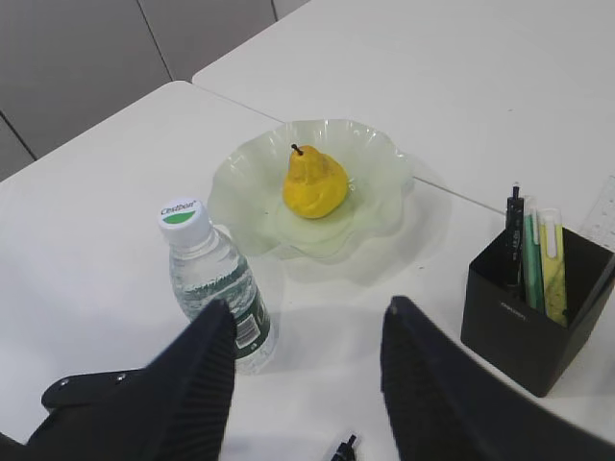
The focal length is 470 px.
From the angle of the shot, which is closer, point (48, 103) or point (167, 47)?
point (48, 103)

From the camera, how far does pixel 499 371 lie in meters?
0.379

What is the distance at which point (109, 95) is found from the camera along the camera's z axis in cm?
125.4

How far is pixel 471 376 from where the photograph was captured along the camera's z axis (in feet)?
0.267

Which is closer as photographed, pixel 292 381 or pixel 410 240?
pixel 292 381

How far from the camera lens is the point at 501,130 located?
59.6 cm

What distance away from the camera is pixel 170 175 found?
646 mm

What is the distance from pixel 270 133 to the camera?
1.897 feet

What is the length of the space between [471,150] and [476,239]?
0.481 ft

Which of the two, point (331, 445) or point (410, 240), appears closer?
point (331, 445)

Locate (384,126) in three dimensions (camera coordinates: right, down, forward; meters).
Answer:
(0.103, -0.117, 0.644)

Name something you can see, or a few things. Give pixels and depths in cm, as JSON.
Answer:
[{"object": "bottle", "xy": [214, 279], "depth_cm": 33.7}]

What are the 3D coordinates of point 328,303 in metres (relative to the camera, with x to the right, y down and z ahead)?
(0.018, 0.089, 0.454)

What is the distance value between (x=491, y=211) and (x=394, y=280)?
0.136m

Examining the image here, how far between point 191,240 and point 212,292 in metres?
0.047

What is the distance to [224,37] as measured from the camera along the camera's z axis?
1453 millimetres

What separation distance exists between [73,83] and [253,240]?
0.922m

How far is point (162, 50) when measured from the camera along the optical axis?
1316mm
